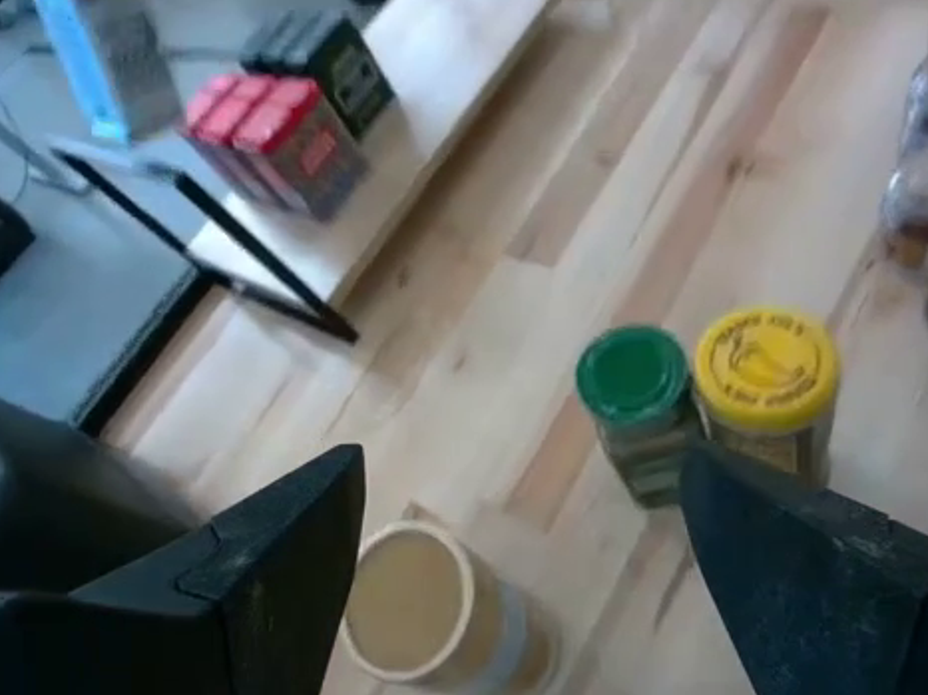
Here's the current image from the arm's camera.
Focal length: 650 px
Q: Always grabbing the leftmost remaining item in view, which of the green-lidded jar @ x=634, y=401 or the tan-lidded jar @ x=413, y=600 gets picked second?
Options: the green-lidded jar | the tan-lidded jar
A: the green-lidded jar
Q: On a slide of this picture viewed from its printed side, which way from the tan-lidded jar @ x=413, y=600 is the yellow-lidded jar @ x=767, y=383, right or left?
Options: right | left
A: right
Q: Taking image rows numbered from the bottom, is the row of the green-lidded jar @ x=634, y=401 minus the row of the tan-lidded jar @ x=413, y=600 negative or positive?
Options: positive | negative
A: positive
